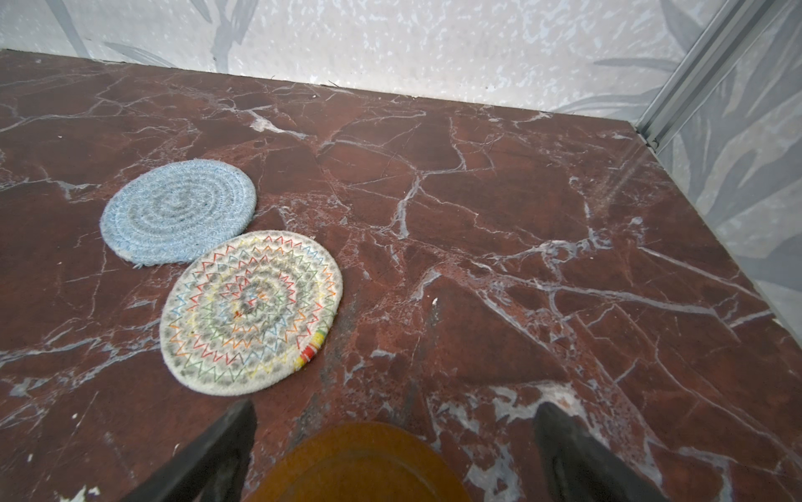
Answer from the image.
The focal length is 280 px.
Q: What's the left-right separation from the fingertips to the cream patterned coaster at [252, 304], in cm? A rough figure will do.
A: 8 centimetres to the left
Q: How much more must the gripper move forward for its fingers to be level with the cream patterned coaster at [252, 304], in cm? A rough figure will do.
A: 8 centimetres
